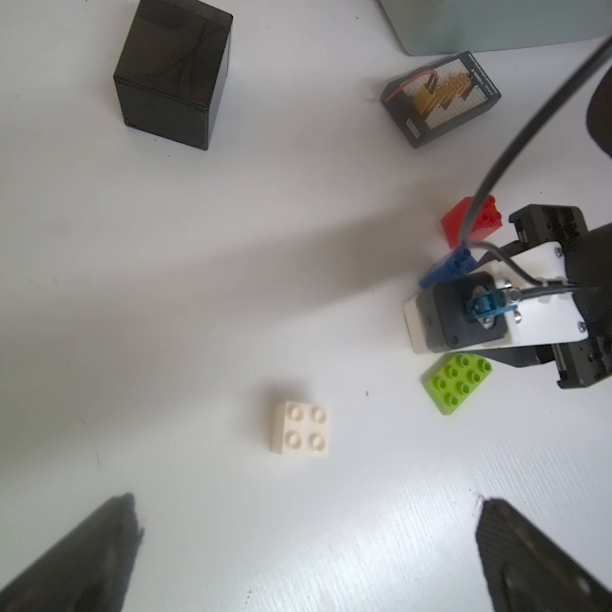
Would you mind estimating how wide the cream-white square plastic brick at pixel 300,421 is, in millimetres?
35 mm.

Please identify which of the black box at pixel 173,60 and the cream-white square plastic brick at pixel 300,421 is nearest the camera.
The cream-white square plastic brick.

